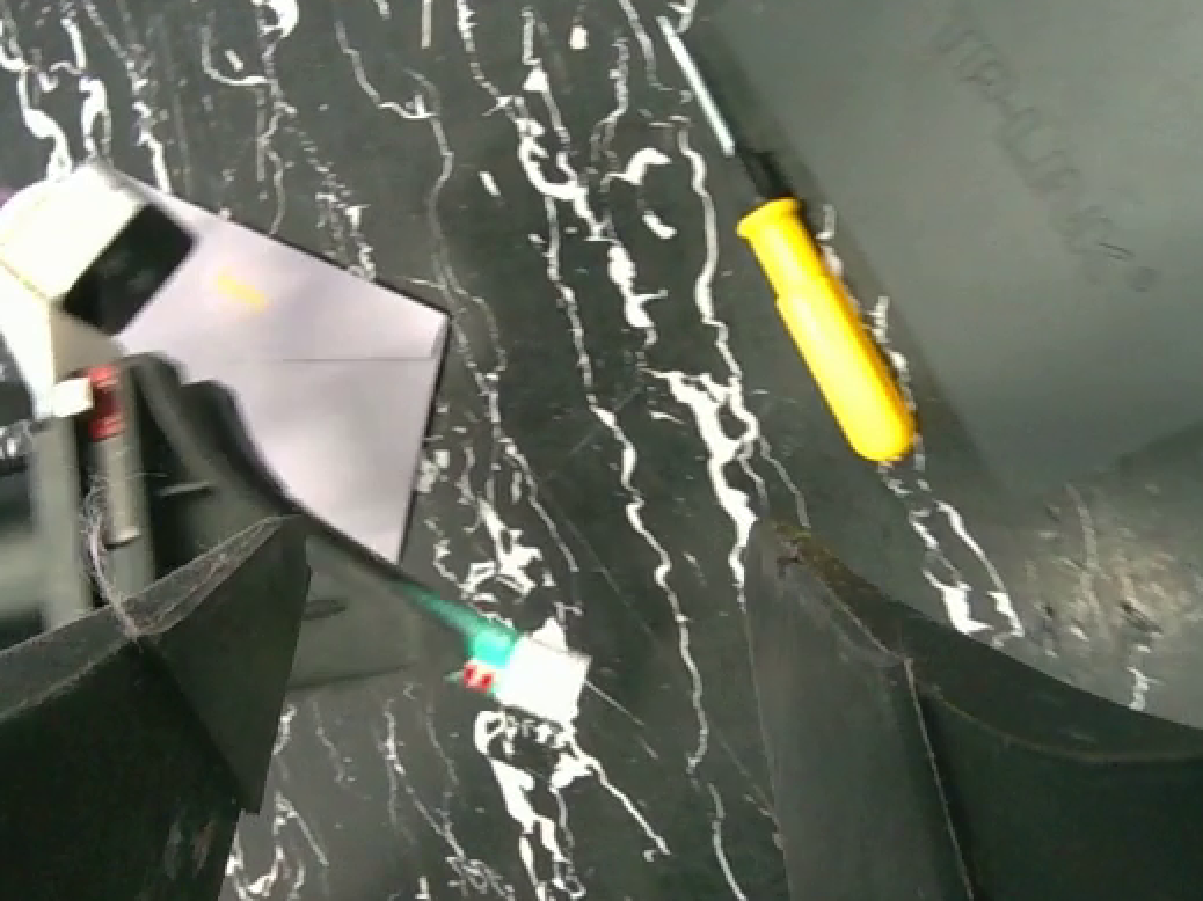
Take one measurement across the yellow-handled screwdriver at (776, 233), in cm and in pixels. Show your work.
True size ≈ 15.4 cm
Opposite edges: (661, 22), (898, 457)
Apparent size = √((898 − 661)² + (457 − 22)²) = 495 px
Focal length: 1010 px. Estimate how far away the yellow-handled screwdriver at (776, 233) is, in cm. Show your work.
Distance = focal length × true size ÷ apparent size = 1010 × 15.4 ÷ 495 = 31.4 cm
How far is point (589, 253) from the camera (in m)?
0.344
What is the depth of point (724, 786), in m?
0.355
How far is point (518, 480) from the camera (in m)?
0.379
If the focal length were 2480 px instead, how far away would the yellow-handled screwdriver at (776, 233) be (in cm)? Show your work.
Distance = focal length × true size ÷ apparent size = 2480 × 15.4 ÷ 495 = 77.2 cm
